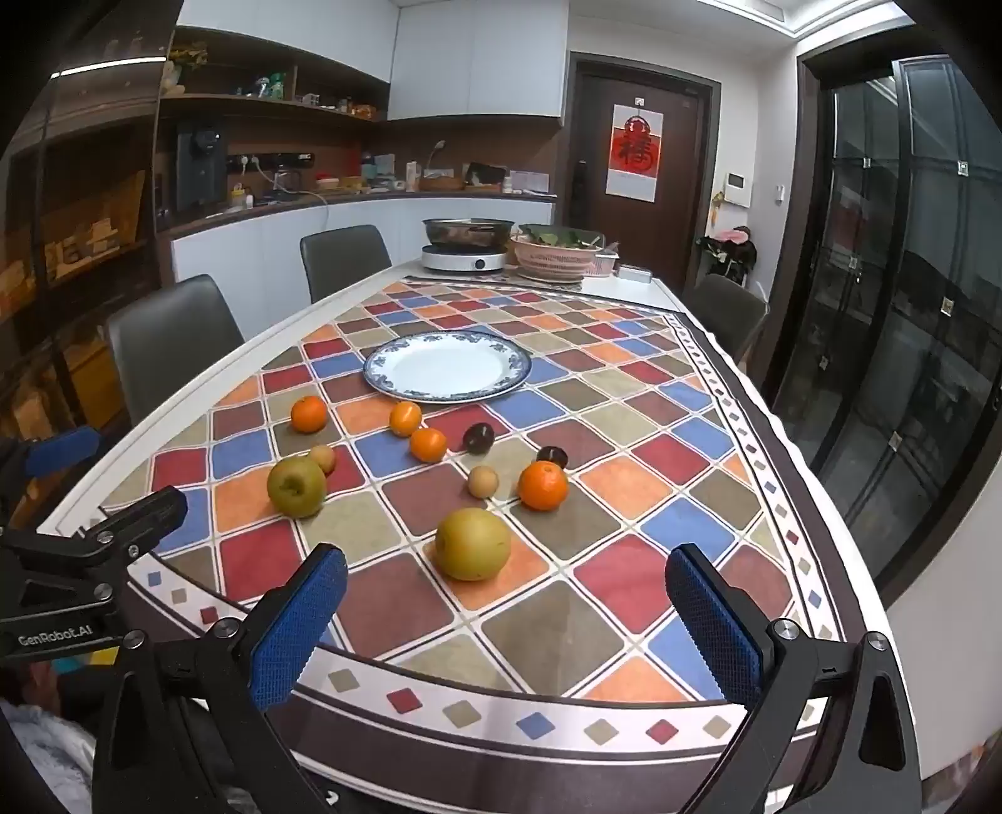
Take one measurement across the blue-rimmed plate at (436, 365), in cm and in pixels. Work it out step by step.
Physical size ≈ 21.6 cm
Edge pixels: (364, 366), (530, 366)
Apparent size = 530 - 364 = 166 px
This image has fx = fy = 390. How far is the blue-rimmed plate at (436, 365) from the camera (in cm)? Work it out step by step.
Distance from the camera = focal length × physical size / apparent size = 390 × 21.6 / 166 = 50.7 cm
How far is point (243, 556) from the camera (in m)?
0.235
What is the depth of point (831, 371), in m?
1.277
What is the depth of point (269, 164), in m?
1.236
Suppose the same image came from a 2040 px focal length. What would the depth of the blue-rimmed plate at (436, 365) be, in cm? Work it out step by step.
Distance from the camera = focal length × physical size / apparent size = 2040 × 21.6 / 166 = 265.4 cm
